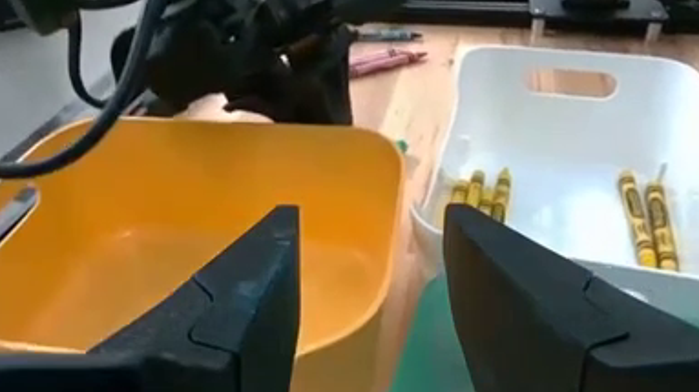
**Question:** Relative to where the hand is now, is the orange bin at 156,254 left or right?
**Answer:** left

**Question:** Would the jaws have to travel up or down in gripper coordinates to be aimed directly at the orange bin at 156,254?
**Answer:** down

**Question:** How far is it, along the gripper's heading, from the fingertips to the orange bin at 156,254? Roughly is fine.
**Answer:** 0.21 m

